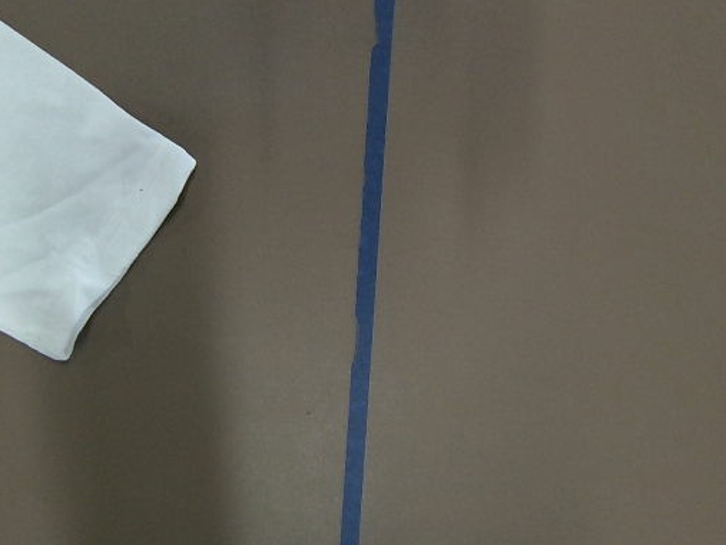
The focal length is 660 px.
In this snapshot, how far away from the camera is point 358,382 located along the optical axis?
343 mm

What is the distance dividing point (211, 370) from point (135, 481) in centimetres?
7.0

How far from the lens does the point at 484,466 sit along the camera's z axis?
13.84 inches

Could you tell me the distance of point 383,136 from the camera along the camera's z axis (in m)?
0.329

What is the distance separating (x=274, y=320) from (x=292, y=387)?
3.6 cm

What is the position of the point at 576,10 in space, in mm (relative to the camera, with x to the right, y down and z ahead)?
(105, -129, 328)

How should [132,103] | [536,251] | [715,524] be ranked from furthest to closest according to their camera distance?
[715,524] → [536,251] → [132,103]

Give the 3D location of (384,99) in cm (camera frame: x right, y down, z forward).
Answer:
(1.1, -8.5, 32.7)

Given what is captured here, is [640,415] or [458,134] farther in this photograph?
[640,415]

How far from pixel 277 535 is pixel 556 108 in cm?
26.3

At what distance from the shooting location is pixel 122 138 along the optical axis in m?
0.319

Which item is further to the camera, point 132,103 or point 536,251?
point 536,251

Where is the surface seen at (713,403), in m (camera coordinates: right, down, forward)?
(0.186, 0.070, 0.355)

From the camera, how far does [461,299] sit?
34.1 centimetres

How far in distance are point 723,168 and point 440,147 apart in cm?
14.7

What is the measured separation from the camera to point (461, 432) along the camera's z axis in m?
0.349

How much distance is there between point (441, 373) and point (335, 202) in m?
0.104

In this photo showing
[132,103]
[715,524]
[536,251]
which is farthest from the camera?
[715,524]

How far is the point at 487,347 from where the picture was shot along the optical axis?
13.57 inches

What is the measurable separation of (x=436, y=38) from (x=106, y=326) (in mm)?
218

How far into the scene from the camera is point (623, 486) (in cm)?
35.8

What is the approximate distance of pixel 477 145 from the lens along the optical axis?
1.092ft

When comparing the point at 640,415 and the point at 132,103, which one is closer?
the point at 132,103
